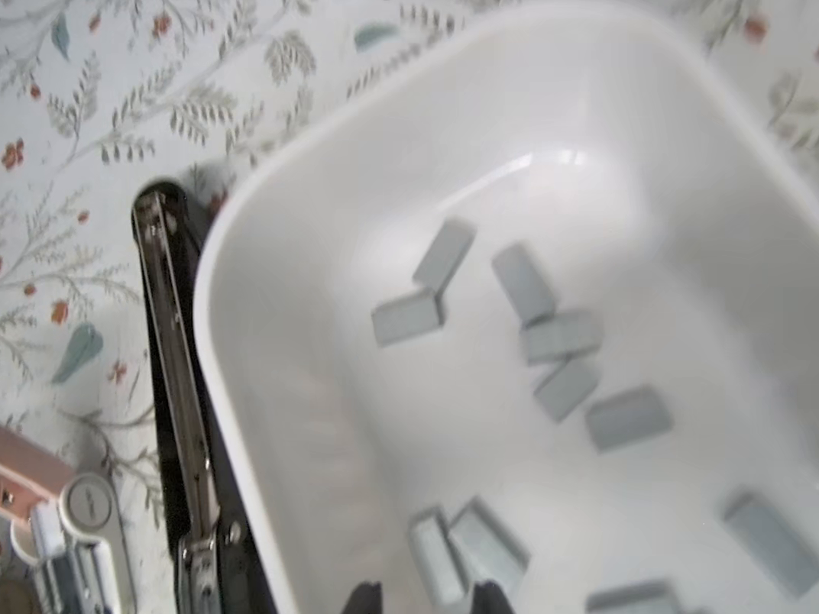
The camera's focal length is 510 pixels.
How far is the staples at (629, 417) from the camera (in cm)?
17.2
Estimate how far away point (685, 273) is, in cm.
18.1
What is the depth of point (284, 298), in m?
0.176
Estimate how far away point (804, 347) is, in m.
0.163
